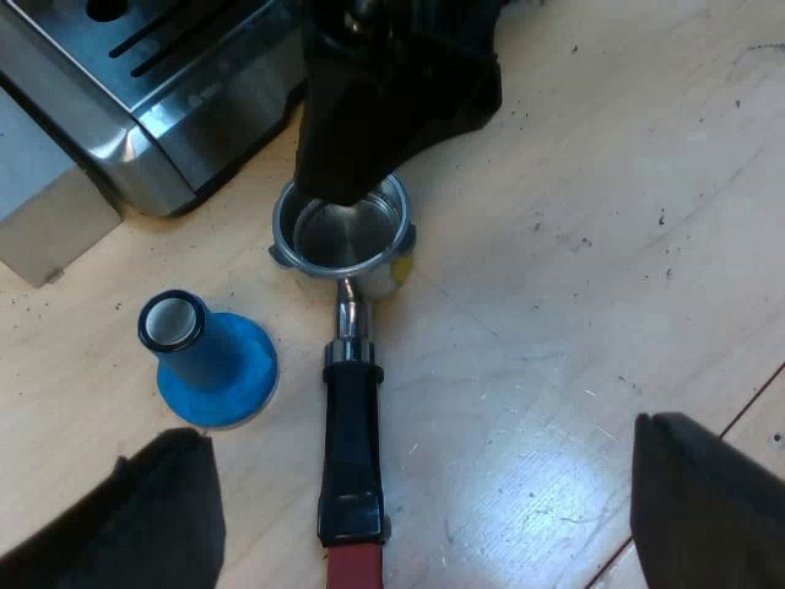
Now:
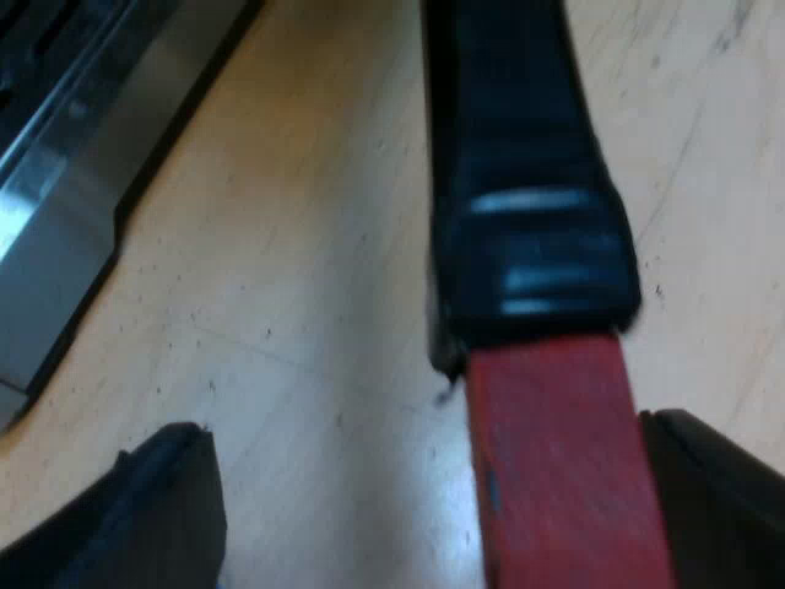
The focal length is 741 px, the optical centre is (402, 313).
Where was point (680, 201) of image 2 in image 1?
[711, 215]
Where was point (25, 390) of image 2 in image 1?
[195, 191]
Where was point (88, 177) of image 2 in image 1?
[281, 62]
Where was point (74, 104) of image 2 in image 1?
[287, 10]
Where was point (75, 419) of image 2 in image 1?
[220, 225]
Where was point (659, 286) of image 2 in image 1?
[666, 271]
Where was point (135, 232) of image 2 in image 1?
[299, 115]
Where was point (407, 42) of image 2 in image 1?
[545, 34]
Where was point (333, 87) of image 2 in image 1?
hidden
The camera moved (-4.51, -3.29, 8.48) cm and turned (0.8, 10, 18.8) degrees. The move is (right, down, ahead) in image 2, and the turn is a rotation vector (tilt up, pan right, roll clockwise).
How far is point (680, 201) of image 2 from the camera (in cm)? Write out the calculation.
In image 1: (711, 215)
Lens distortion: small
With the camera's turn undone = (711, 215) rotated by (-0.8, -10, -18.8) degrees = (527, 161)
Disparity in x = 527 - 680 = -153 px
Pixels from centre = 527 - 402 = 125 px
Depth = (focal length × move right - pixels from centre × move ahead) / disparity = (741 × (-4.51) - 125 × 8.48) / (-153) = (-3341.91 - 1060) / (-153) = -4401.91 / (-153) = 28.8 cm
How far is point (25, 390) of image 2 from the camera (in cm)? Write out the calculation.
In image 1: (195, 191)
Lens distortion: small
With the camera's turn undone = (195, 191) rotated by (-0.8, -10, -18.8) degrees = (20, 293)
Disparity in y = 293 - 390 = -97 px
Pixels from centre = 293 - 313 = -20 px
Depth = (focal length × move down - pixels from centre × move ahead) / disparity = (741 × (-3.29) - (-20) × 8.48) / (-97) = (-2437.89 - (-169.6)) / (-97) = -2268.29 / (-97) = 23.4 cm
